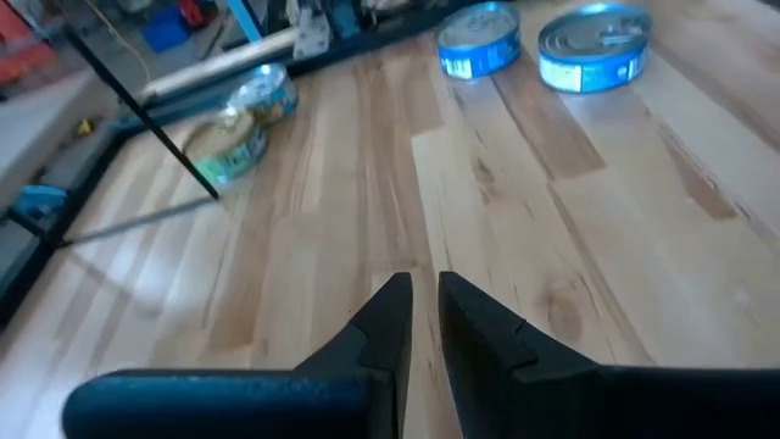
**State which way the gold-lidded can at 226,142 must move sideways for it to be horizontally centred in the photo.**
right

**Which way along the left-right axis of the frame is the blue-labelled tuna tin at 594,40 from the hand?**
right

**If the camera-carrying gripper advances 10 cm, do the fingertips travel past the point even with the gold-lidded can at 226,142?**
No

